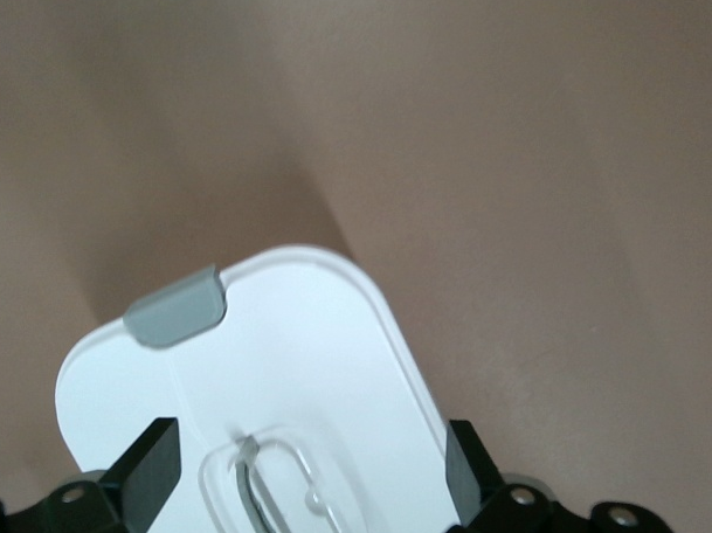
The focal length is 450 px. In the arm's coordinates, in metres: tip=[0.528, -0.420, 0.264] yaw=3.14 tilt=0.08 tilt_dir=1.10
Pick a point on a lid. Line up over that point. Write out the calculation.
Lid: at (292, 339)
Where the gripper would land: (331, 345)
Error right in the picture: about -0.024 m
Error up in the picture: about 0.003 m
Picture right, in the arm's axes = (cos(yaw), sin(yaw)) = (cos(3.14), sin(3.14)) = (-1.000, 0.002)
Picture up, in the arm's axes = (-sin(yaw), cos(yaw)) = (-0.002, -1.000)
Move = error right * picture right + error up * picture up = -0.024 * (-1.000, 0.002) + 0.003 * (-0.002, -1.000) = (0.024, -0.003) m
Goal = tip + move = (0.528, -0.420) + (0.024, -0.003) = (0.552, -0.423) m
Length of the move = sqrt(0.024^2 + (-0.003)^2) = 0.024 m
Lined up before the move (within 0.02 m)? 0.024 >= 0.02, so no
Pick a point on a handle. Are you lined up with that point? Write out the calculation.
Handle: at (251, 495)
Where the gripper would land: (331, 345)
Error right in the picture: about -0.055 m
Error up in the picture: about -0.103 m
Picture right, in the arm's axes = (cos(yaw), sin(yaw)) = (cos(3.14), sin(3.14)) = (-1.000, 0.002)
Picture up, in the arm's axes = (-sin(yaw), cos(yaw)) = (-0.002, -1.000)
Move = error right * picture right + error up * picture up = -0.055 * (-1.000, 0.002) + (-0.103) * (-0.002, -1.000) = (0.055, 0.103) m
Goal = tip + move = (0.528, -0.420) + (0.055, 0.103) = (0.583, -0.317) m
Length of the move = sqrt(0.055^2 + 0.103^2) = 0.117 m
Lined up (within 0.02 m)? 0.117 >= 0.02, so no
